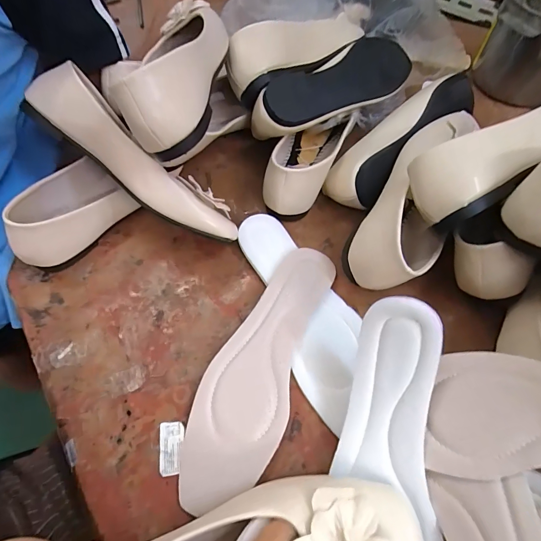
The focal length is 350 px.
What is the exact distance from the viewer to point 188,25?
0.381 metres

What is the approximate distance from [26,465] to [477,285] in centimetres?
47.8

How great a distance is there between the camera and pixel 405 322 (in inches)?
9.61

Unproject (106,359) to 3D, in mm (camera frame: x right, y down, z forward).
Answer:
(-154, 84, 330)

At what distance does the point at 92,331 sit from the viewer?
0.346m

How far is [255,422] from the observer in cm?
29.2

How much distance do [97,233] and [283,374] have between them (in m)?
0.250

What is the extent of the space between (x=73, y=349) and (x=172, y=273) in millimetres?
118

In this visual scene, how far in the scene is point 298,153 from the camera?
455 mm

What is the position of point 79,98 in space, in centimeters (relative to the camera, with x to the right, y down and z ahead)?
(-18.8, -17.0, 34.3)

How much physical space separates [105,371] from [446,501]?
11.57 inches

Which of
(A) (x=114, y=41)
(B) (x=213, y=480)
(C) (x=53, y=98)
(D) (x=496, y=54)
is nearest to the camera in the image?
(B) (x=213, y=480)

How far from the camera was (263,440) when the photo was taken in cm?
28.4

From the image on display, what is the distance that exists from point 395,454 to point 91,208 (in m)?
0.355

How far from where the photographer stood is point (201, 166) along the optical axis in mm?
456

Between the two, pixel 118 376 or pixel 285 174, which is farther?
pixel 285 174

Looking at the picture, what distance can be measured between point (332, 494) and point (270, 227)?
25.3cm

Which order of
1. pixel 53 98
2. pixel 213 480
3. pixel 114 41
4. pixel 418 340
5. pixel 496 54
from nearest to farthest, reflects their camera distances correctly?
pixel 418 340, pixel 213 480, pixel 53 98, pixel 114 41, pixel 496 54

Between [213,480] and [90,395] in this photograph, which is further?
[90,395]

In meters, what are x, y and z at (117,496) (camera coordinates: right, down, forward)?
(-0.120, 0.177, 0.276)

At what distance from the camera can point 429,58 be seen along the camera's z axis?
51.9 cm

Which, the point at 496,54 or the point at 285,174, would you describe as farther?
the point at 496,54

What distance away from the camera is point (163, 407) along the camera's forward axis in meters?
0.307
